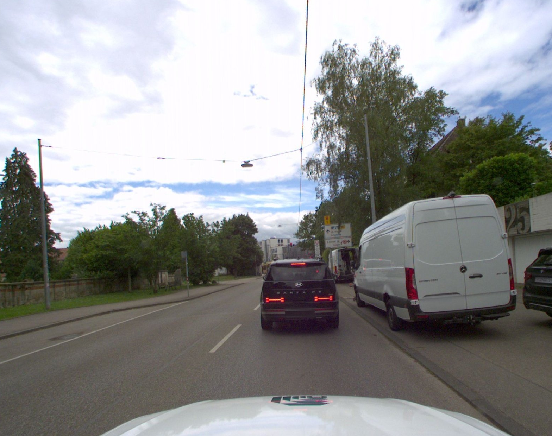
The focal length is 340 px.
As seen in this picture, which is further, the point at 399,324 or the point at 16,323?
the point at 16,323

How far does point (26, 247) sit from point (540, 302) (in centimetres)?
5637

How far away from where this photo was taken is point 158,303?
18315 millimetres

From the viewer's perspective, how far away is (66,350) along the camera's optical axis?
24.4 feet

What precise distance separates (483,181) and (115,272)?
28.9 m

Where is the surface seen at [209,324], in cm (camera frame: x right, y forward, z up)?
(-175, 891, -283)

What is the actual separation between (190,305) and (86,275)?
60.3 feet

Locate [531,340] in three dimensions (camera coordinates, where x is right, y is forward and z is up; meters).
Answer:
(4.27, 5.24, -2.00)

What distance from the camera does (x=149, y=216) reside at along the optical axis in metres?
26.1

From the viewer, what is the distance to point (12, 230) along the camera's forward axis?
156ft

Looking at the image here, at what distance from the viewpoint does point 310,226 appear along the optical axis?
68.5m

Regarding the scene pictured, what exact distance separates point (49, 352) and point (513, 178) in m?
17.8

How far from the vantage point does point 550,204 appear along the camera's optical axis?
1202cm

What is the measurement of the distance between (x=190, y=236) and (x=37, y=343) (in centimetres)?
2587

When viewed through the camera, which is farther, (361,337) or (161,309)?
(161,309)

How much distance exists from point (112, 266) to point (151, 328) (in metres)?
25.2

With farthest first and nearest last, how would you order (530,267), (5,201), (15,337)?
(5,201) > (15,337) > (530,267)

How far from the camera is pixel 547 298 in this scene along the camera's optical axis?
5877mm

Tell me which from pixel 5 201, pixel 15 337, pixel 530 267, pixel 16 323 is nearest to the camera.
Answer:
pixel 530 267

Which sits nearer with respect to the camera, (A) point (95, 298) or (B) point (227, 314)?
(B) point (227, 314)

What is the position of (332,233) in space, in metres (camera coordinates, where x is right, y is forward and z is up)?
(4.22, 25.11, -1.20)

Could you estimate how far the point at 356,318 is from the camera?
29.7 ft

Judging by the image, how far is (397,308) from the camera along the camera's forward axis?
264 inches
